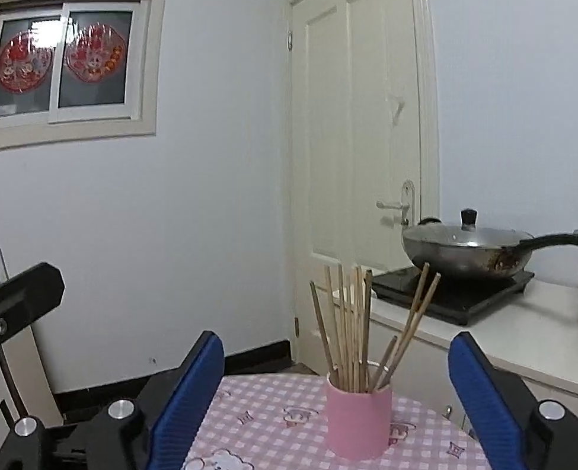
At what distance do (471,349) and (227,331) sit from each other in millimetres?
1900

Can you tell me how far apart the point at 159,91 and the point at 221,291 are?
1.04 metres

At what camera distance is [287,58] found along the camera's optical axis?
1803mm

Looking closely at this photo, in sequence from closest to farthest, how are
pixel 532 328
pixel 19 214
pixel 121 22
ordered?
1. pixel 532 328
2. pixel 19 214
3. pixel 121 22

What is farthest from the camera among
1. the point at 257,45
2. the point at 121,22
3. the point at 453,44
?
the point at 257,45

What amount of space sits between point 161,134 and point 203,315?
91.4 cm

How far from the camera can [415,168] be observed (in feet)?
3.89

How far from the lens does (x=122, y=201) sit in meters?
1.57

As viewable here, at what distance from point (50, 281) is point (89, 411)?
1836 mm

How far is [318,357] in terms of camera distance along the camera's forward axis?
1.86 meters

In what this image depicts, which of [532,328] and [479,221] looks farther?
[479,221]

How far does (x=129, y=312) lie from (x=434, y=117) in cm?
155.1

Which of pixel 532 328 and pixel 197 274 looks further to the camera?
pixel 197 274

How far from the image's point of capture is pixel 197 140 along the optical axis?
1.72 meters

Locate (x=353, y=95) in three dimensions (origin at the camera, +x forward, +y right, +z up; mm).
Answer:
(1422, 253, 576)

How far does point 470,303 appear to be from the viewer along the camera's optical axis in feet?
2.02

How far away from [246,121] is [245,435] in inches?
64.07

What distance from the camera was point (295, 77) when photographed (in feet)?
5.79

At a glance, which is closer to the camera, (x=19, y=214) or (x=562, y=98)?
(x=562, y=98)

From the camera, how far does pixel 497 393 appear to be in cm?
8.1

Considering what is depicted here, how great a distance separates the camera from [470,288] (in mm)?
695

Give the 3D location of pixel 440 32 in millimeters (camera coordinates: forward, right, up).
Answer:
(1009, 481, 681)

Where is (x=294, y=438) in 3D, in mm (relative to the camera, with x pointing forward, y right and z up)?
(445, 1, -277)
